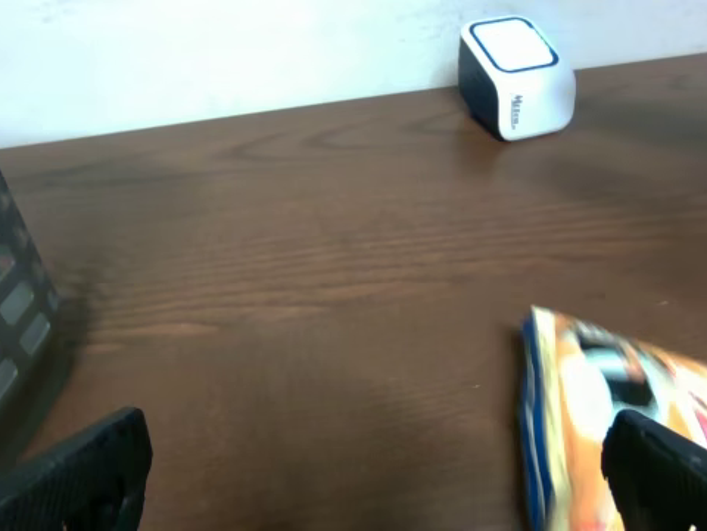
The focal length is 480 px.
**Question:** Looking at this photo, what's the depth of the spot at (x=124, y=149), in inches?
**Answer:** 21.0 in

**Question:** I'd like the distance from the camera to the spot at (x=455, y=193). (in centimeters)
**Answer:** 41.8 cm

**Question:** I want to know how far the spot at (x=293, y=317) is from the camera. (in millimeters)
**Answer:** 323 mm

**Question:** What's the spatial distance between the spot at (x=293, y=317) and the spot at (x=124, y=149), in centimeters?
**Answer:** 33.9 cm

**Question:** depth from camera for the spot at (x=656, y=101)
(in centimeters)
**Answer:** 52.5 cm

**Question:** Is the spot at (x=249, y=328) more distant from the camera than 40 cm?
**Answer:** no

